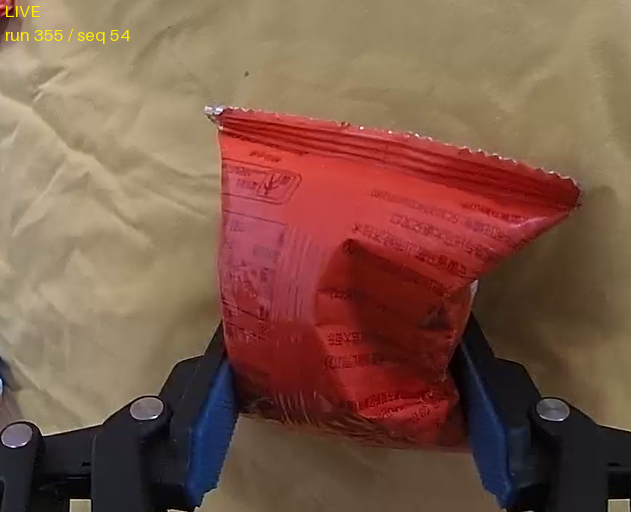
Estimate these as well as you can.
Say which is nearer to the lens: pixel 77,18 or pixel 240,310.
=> Pixel 240,310
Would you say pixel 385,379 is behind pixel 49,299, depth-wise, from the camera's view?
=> No
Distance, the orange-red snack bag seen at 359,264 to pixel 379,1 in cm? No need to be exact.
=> About 6 cm
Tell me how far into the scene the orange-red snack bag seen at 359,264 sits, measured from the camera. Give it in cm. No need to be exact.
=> About 8 cm
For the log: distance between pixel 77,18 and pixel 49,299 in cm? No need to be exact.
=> About 11 cm
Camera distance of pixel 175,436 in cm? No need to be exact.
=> About 8 cm
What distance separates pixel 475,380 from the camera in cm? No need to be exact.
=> About 9 cm
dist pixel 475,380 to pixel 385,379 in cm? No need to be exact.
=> About 2 cm
